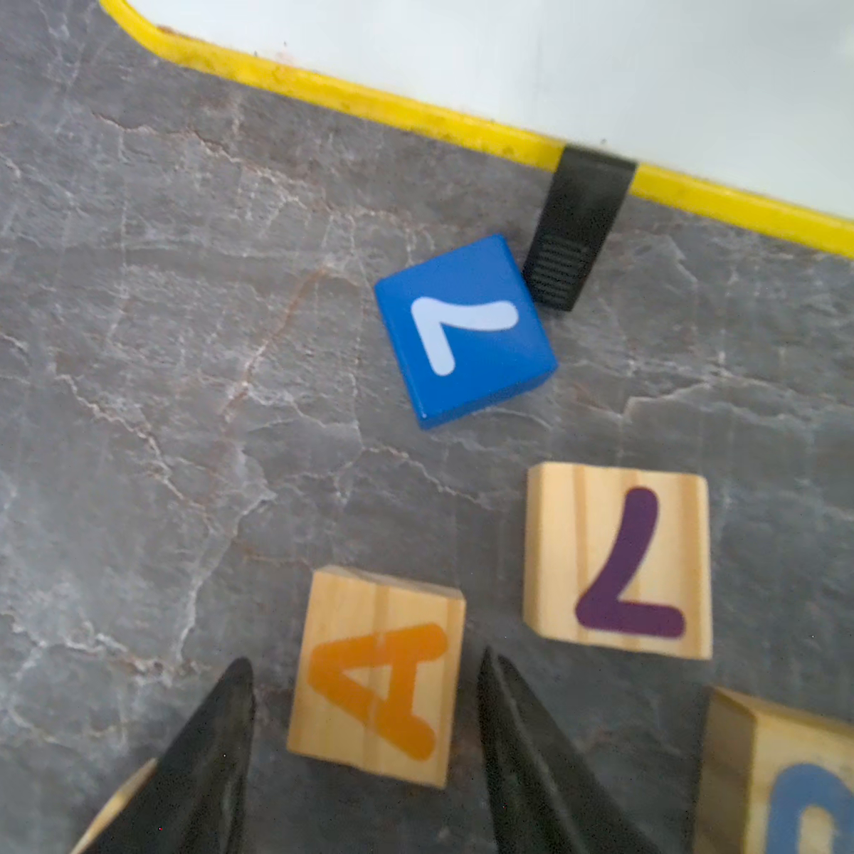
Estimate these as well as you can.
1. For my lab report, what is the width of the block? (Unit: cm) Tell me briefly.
Close to 2.9 centimeters.
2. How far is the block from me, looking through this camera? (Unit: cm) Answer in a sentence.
The depth is 8.6 centimeters.
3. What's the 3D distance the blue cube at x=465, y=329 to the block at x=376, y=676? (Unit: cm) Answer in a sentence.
It comes to 6.3 centimeters.
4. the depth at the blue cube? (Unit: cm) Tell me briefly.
Maybe 9.6 centimeters.
